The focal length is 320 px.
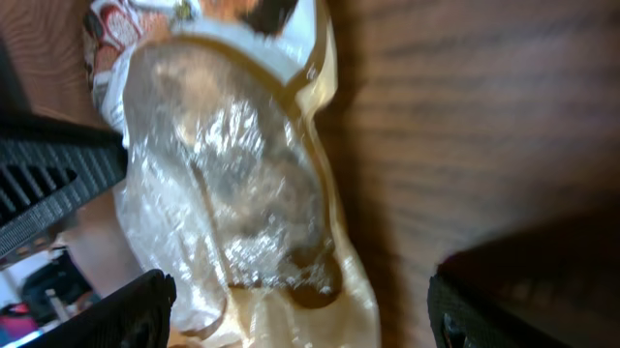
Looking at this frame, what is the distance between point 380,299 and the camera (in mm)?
114

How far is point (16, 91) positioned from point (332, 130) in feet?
1.710

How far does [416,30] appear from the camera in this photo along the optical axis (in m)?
0.075

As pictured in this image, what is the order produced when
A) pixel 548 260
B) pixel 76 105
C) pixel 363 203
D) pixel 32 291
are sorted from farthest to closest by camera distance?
pixel 32 291 > pixel 76 105 > pixel 363 203 > pixel 548 260

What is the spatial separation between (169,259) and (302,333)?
0.058 metres

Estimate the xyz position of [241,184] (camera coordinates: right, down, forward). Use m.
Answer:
(-0.020, 0.004, 0.097)

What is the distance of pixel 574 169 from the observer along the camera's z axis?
0.212 feet

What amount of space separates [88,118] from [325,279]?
0.271 metres

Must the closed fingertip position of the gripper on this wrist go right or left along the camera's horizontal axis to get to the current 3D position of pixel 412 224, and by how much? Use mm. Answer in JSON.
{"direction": "right", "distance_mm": 32}

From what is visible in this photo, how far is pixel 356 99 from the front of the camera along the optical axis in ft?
0.304

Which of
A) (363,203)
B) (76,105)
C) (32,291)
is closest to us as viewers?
(363,203)

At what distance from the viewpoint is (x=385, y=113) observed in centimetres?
8.8

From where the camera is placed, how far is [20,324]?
261.6 cm

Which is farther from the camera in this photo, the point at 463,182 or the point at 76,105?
the point at 76,105

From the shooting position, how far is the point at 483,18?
0.066 m

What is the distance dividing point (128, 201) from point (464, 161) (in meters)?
0.119

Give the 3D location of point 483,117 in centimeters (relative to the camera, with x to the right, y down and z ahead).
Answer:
(4.1, -1.3, 7.2)

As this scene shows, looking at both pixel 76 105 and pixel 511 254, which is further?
pixel 76 105

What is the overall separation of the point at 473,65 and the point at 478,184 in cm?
2.9

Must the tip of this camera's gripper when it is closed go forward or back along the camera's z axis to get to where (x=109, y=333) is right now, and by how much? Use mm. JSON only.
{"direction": "back", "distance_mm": 34}

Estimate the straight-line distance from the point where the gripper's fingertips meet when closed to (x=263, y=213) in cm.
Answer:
2.6

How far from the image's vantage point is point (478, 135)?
0.244 feet

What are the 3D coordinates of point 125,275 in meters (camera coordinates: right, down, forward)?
(-0.228, 0.129, 0.390)

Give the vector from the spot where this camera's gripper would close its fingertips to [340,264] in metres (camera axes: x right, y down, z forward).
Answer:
(0.010, -0.007, 0.002)

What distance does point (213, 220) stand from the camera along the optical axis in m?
0.104

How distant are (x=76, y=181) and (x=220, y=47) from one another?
7.5 centimetres

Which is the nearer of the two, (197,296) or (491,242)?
(491,242)
